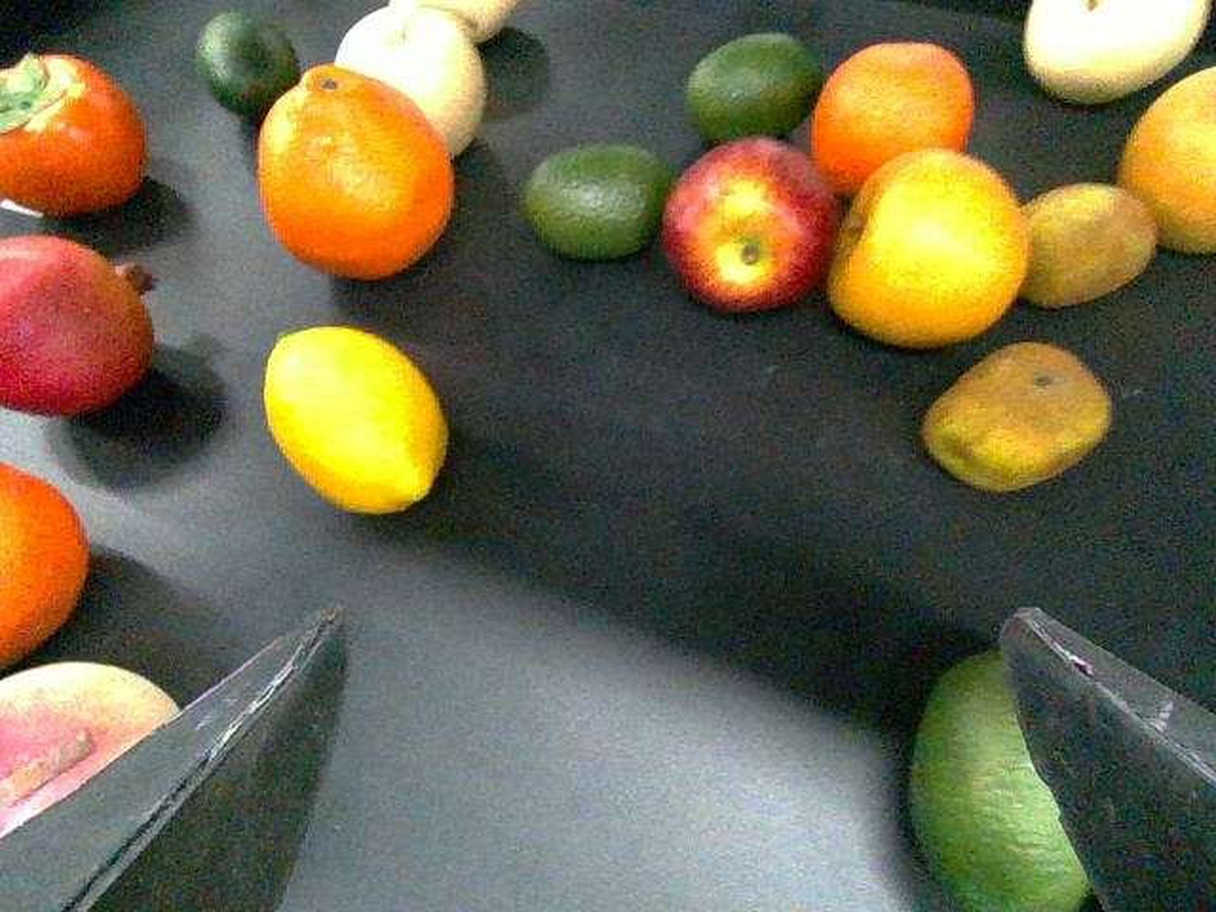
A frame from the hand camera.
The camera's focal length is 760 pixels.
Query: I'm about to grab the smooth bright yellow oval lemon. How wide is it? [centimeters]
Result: 8.6
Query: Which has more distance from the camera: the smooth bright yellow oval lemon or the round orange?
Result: round orange
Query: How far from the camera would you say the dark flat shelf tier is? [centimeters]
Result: 26.0
